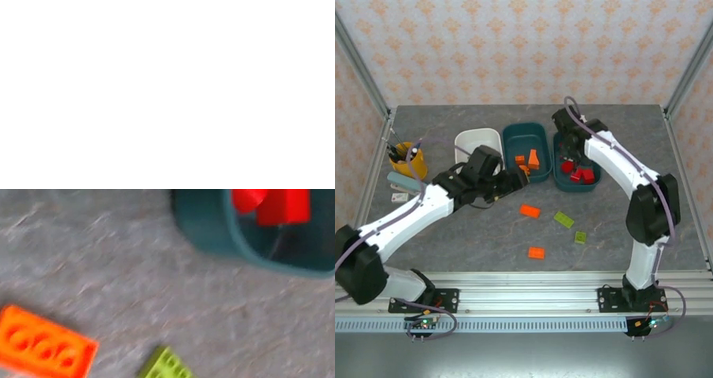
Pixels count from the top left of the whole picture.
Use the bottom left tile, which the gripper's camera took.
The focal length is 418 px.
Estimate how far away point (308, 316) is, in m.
0.432
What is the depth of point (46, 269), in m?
0.256
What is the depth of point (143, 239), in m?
0.299
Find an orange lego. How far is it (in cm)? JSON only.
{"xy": [40, 346], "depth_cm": 24.7}
